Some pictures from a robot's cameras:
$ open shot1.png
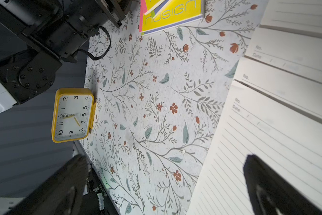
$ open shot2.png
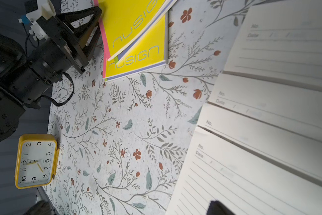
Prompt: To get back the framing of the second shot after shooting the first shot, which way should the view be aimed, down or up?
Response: Up

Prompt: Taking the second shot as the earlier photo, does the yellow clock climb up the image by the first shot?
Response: Yes

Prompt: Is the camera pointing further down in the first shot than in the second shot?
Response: Yes

